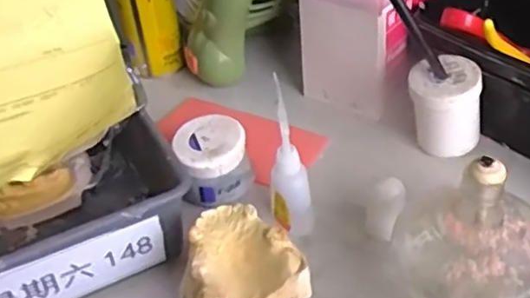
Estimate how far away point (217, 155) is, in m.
0.410
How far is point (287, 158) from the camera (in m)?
0.384
